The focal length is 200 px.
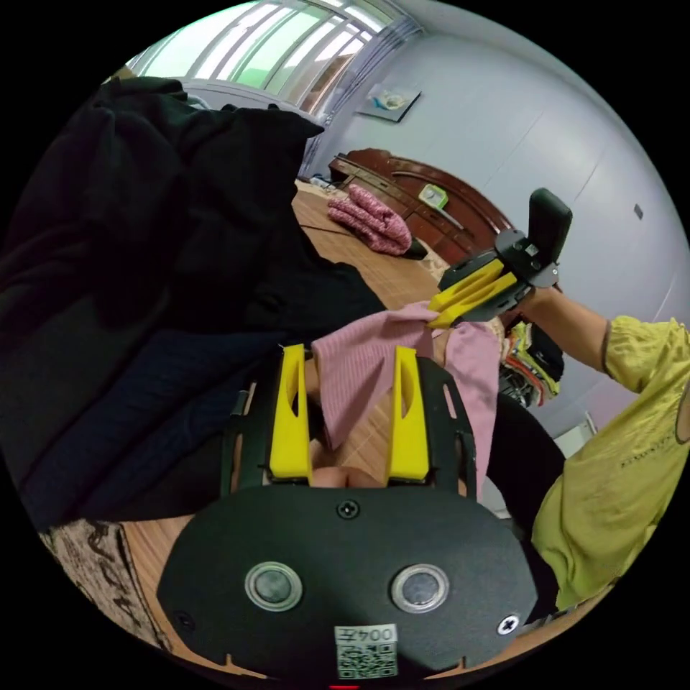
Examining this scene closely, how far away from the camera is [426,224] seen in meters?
1.632

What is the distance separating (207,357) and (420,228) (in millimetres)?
2077

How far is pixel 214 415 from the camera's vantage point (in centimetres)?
18.3

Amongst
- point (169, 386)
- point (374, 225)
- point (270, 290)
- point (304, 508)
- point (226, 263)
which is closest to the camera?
point (304, 508)

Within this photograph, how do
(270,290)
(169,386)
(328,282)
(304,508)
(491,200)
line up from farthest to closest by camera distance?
(491,200), (328,282), (270,290), (169,386), (304,508)

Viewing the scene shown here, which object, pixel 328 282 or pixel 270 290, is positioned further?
pixel 328 282

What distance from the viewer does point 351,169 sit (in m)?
1.899

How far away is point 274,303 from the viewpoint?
1.006 ft

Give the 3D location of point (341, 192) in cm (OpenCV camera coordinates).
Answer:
(-5.9, -181.5, 189.1)

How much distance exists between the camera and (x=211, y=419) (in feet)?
0.583

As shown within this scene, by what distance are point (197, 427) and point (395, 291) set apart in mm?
793

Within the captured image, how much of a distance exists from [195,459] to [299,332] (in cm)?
25.1

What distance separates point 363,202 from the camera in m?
0.912

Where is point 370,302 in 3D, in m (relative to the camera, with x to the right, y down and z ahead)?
(0.068, -0.144, 0.571)

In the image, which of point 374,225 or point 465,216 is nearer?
point 374,225

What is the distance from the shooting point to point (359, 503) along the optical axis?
4.8cm

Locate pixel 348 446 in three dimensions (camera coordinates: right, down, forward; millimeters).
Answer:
(3, 146, 291)

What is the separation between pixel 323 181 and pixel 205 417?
2.717 m

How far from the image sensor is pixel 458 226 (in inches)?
59.45

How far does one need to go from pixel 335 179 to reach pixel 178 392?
10.206 ft

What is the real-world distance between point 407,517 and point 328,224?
3.772 feet

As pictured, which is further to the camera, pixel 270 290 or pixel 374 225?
pixel 374 225

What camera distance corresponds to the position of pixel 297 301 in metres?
0.369
